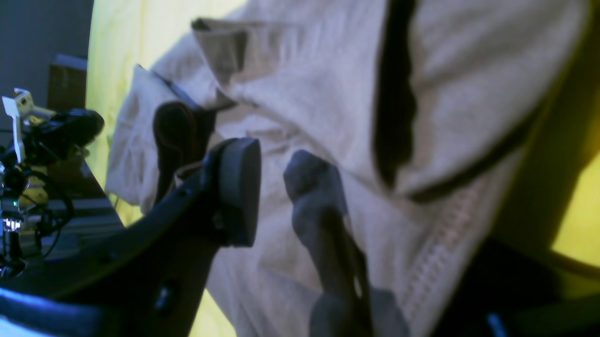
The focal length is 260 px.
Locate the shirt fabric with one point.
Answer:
(327, 94)

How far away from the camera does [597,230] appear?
6.2 centimetres
